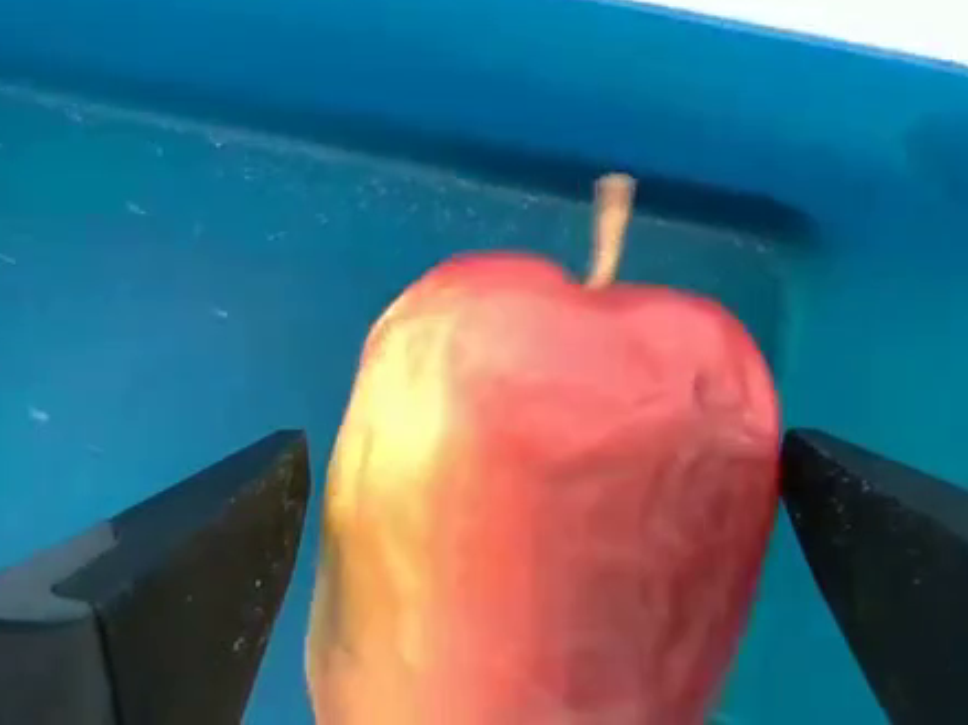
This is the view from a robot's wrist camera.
Q: What's the distance from the claw tips to the red apple at column 547, row 483? [cm] Tell me briefly.
A: Close to 1.7 cm.
